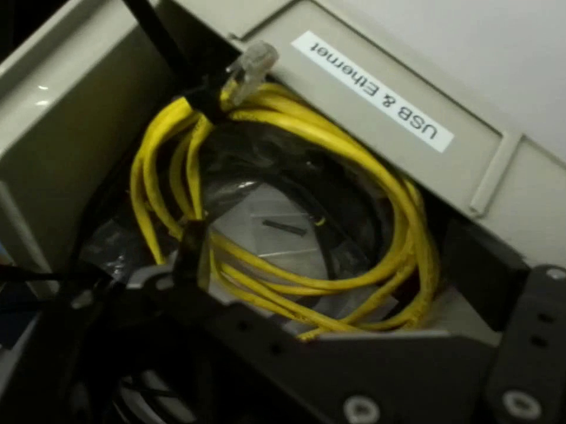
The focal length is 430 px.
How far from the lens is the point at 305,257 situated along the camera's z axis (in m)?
0.261

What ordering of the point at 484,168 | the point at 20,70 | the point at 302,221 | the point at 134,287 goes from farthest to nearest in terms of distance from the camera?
the point at 302,221
the point at 484,168
the point at 20,70
the point at 134,287

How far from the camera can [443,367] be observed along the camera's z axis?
87mm

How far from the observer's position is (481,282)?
141 millimetres

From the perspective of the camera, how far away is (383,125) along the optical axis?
160 mm

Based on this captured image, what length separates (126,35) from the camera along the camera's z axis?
15.7 centimetres

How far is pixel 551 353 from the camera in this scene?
0.082 m

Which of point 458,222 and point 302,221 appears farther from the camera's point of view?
point 302,221

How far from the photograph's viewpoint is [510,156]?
0.170 metres

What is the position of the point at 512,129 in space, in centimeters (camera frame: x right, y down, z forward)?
(9.0, -3.2, 17.5)

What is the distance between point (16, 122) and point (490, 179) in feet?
0.548

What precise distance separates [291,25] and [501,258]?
11.1cm

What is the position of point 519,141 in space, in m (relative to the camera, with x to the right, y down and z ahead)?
(0.095, -0.028, 0.178)

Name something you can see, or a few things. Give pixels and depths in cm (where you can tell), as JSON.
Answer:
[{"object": "gray box", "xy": [446, 176], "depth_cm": 16.0}, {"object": "label", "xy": [374, 91], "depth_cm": 16.4}, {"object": "black tie", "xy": [204, 102]}, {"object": "yellow cable", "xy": [419, 259]}]

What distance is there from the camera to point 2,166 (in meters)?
0.142

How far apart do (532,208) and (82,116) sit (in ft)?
0.575

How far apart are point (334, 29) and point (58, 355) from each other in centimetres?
14.6

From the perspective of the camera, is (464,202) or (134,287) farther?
(464,202)
